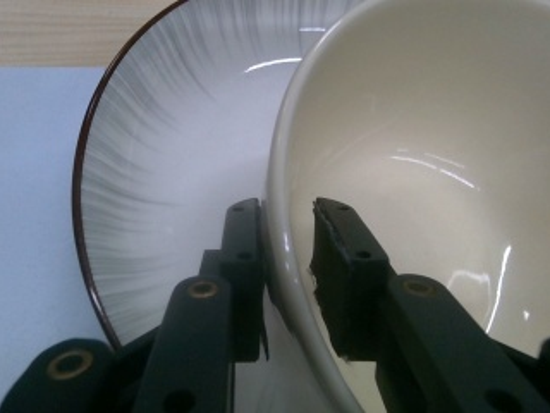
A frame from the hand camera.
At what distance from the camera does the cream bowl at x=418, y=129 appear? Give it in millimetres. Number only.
136
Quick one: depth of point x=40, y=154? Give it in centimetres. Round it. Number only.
12
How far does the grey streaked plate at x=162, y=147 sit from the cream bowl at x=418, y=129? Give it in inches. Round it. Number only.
4
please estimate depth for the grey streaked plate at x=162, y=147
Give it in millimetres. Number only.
124
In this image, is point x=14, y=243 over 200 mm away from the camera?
no
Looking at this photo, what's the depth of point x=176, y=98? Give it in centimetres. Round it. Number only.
13
